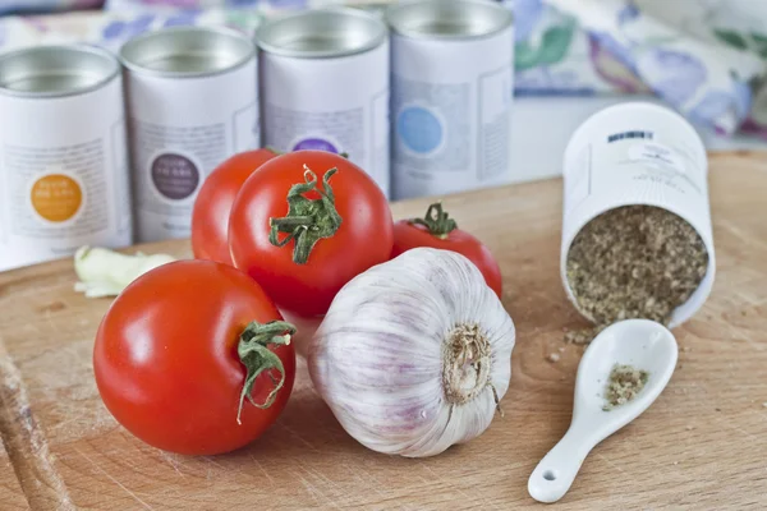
Which sits closer to the camera, the red tomato at (193, 358) or point (37, 59), in this frame?
Answer: The red tomato at (193, 358).
how far is the garlic bulb at (413, 353) from the red tomato at (193, 358) in real life
No need to be exact.
Answer: Approx. 0.07 metres.
Say whether the garlic bulb at (413, 353) is located less than 0.3 metres from the camera that shot this. Reply YES or NO.
Answer: NO.
Looking at this photo, what's the depth of the white ceramic spoon at (592, 401)? No need to be exact.
Answer: Approx. 0.60 metres.
